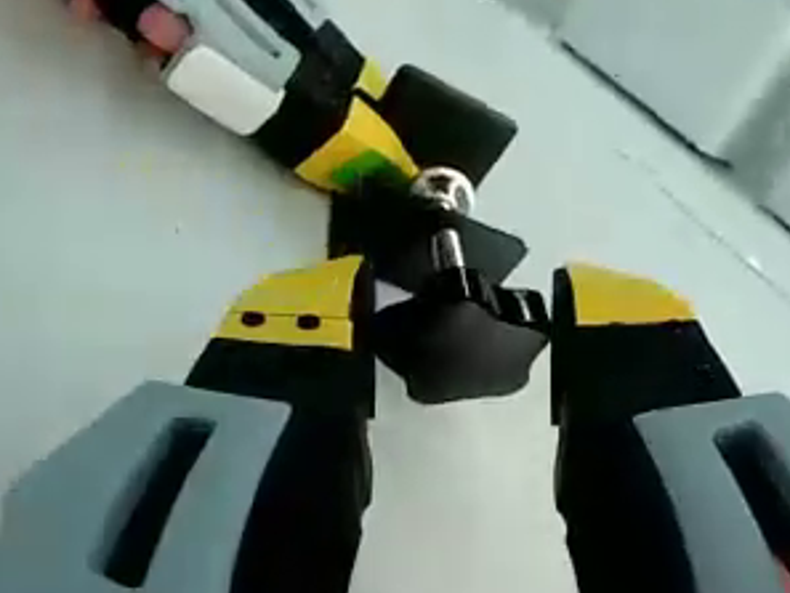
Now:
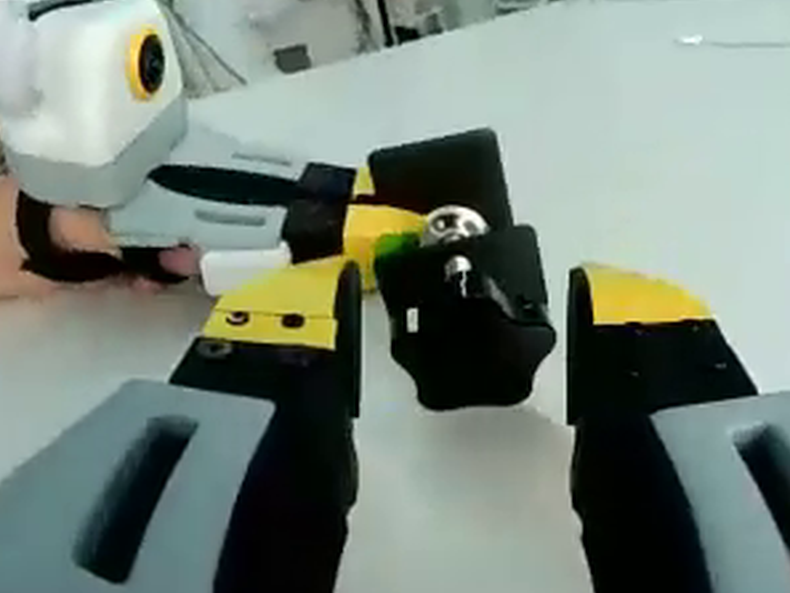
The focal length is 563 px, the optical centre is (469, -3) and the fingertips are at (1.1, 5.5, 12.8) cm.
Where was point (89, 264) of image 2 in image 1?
out of view
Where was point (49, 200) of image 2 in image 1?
out of view
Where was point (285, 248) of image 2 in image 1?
[281, 98]
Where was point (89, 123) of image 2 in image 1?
out of view
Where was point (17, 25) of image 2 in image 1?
out of view
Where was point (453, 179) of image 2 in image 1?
[460, 143]
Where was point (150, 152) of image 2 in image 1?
out of view
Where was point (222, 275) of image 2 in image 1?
[200, 79]
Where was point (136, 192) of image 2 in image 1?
out of view
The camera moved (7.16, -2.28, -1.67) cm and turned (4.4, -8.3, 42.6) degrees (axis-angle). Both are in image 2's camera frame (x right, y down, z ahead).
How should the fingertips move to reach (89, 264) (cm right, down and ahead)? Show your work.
Same point in image 1: out of view, so can't triangulate
Depth ≈ 16.0 cm
Right of the camera ≈ -14.5 cm
Down from the camera ≈ 10.2 cm
From the fingertips = (right, down, depth) - fingertips = (-14.5, 10.2, 16.0) - (1.1, 5.5, 12.8) = (-15.6, 4.7, 3.2) cm
Would closing now pinch that exact spot? no
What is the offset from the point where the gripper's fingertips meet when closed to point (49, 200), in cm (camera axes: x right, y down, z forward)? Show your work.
Same point in image 1: out of view, so can't triangulate
Depth ≈ 14.4 cm
Right of the camera ≈ -14.5 cm
Down from the camera ≈ 7.0 cm
From the fingertips = (right, down, depth) - fingertips = (-14.5, 7.0, 14.4) - (1.1, 5.5, 12.8) = (-15.6, 1.5, 1.6) cm
Would closing now pinch that exact spot? no
